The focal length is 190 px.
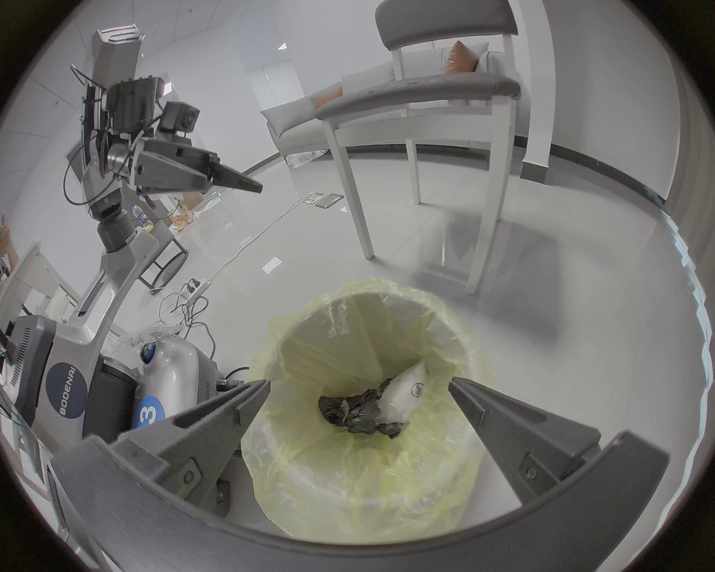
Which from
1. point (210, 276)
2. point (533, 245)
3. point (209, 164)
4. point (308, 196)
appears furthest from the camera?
point (308, 196)

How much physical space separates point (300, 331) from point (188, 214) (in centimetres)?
326.3

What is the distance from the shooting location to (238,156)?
2840mm

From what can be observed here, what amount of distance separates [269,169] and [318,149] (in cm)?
150.0

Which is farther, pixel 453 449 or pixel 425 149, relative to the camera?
pixel 425 149

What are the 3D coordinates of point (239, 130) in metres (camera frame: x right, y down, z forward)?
(-2.109, -2.807, 2.536)

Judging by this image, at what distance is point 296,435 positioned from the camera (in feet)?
0.577

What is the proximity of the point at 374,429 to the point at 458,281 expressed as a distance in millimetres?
400

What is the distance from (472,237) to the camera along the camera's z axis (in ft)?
1.831

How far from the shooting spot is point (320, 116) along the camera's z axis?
300mm

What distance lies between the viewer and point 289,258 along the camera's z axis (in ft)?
2.503

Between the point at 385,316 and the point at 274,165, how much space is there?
136.60 inches

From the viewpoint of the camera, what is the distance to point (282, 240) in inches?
34.64

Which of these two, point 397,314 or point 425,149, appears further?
point 425,149

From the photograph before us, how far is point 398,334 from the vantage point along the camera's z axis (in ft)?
0.793

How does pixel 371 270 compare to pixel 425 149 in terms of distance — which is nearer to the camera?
pixel 371 270

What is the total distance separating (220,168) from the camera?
17.5 cm

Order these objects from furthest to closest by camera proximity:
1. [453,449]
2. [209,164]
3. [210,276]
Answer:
[210,276], [209,164], [453,449]

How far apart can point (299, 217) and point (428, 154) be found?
1.018m

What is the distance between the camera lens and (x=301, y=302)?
0.589m

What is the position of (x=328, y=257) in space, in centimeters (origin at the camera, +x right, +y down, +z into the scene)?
(-10.4, -10.7, 69.5)

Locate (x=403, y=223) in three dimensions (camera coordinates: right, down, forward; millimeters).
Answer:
(177, -236, 698)

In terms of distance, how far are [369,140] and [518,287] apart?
490mm
